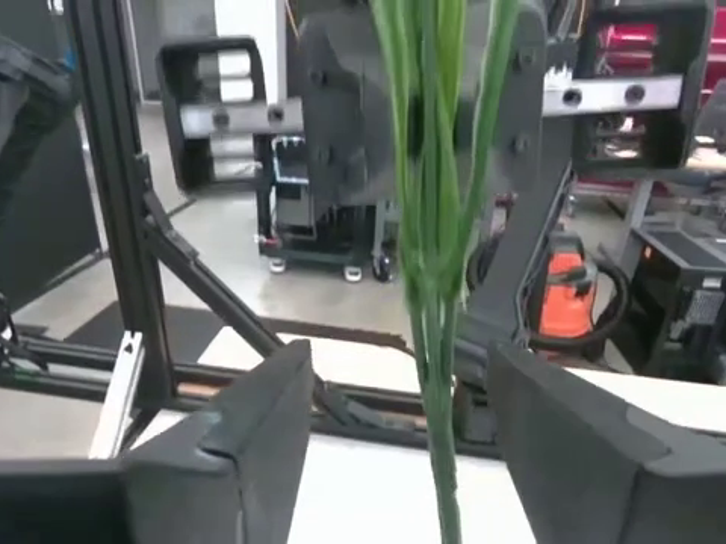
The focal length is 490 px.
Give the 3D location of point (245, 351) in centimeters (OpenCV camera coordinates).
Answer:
(-16.0, 10.8, 66.3)

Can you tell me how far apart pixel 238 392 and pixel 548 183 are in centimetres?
45.6

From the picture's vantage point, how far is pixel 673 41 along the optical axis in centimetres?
16.4

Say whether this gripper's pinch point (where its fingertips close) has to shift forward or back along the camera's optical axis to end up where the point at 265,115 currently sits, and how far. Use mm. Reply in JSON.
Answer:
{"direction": "forward", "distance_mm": 69}

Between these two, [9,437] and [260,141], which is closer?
[260,141]

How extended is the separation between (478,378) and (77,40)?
45.8 centimetres

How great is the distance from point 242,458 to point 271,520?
2.1cm

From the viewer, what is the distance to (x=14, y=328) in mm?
611

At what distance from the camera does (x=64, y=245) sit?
2.65 metres

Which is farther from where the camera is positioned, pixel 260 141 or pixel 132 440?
pixel 132 440

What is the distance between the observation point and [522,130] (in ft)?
0.51

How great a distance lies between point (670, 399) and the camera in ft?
1.98

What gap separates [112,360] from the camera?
607 millimetres

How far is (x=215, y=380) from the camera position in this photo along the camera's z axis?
1.932ft

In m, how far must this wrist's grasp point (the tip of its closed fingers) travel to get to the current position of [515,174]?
0.08

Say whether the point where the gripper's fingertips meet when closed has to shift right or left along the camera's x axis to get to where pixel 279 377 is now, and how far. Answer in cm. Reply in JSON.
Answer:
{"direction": "left", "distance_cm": 2.3}

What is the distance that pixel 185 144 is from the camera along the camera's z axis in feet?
0.59

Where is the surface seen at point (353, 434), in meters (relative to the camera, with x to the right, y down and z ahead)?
(-0.011, 0.175, 0.525)

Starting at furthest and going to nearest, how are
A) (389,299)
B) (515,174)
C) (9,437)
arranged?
(389,299) > (9,437) > (515,174)

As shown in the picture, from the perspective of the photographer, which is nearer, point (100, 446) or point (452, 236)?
point (452, 236)

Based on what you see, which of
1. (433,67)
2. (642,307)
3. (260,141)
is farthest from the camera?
(642,307)

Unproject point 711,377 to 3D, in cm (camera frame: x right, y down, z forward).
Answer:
(141.6, 42.7, 198.4)

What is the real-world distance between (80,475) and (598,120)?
0.19 m

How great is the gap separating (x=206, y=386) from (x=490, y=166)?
51.4 centimetres

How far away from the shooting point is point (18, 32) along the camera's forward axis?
216.5 centimetres

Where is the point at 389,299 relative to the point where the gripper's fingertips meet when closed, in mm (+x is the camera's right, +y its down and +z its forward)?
(129, 129, 2478)

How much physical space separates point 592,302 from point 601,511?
208.4cm
